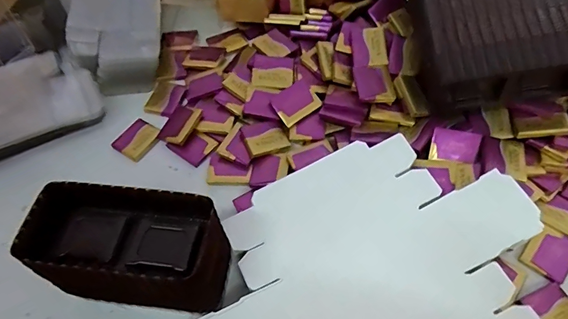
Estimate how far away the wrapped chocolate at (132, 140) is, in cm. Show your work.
Opposite edges: (151, 124), (122, 154)
Physical size ≈ 4.0 cm
Size in pixels = √((151 - 122)² + (154 - 124)²) = 42 px
Focal length ≈ 420 px
Depth = focal length × physical size / size in pixels = 420 × 4.0 / 42 = 40.0 cm
